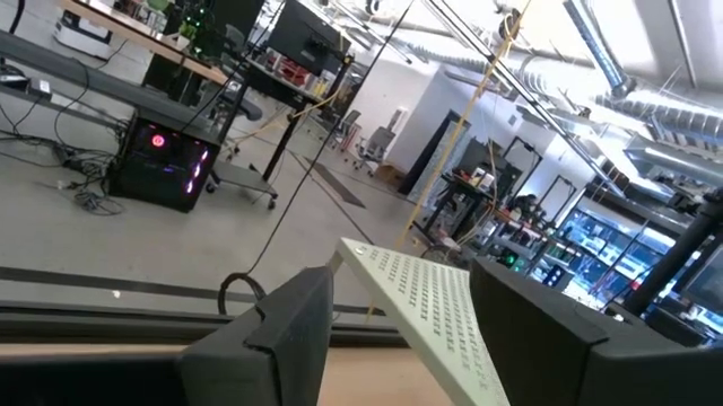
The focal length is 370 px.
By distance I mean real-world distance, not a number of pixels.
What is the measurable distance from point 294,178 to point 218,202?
1490 mm

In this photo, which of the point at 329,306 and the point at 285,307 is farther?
the point at 329,306

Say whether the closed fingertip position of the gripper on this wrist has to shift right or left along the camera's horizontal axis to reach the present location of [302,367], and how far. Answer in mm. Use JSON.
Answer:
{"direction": "left", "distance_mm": 23}

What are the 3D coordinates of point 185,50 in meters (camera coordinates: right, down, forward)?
(-1.059, -0.931, 2.152)

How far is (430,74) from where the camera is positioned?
199.32 inches

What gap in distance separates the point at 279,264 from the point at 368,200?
2.803 metres

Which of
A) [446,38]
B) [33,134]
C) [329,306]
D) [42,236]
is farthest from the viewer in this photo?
[446,38]

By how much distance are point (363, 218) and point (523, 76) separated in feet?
8.576

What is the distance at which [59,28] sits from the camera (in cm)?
372.1

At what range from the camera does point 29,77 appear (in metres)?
2.021

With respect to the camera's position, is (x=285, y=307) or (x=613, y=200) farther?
(x=613, y=200)

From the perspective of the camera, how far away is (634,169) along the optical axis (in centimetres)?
424.9

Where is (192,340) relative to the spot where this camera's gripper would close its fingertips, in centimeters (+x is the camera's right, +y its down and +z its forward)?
(-16.6, 10.2, 22.1)

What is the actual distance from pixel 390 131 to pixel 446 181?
117.2cm

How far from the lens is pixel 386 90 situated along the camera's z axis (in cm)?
518.6

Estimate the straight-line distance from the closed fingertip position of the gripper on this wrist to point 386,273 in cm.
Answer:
21.4

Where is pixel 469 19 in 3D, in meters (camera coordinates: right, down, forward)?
(1.189, -2.123, 4.114)

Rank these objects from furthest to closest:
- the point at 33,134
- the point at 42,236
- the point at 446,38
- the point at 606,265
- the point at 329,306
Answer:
the point at 446,38 → the point at 606,265 → the point at 33,134 → the point at 42,236 → the point at 329,306

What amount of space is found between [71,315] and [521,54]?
5.074 meters

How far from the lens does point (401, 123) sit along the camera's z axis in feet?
16.992

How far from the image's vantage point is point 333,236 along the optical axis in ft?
10.450

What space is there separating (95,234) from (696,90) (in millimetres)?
4610

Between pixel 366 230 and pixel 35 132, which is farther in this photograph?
pixel 366 230

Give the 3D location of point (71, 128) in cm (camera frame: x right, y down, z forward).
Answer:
(-184.7, -49.9, 228.3)

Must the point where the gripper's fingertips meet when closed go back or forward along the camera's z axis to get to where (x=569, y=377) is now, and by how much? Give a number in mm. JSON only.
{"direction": "back", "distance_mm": 48}

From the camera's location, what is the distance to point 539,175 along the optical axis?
4.686 m

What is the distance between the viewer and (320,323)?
8.7cm
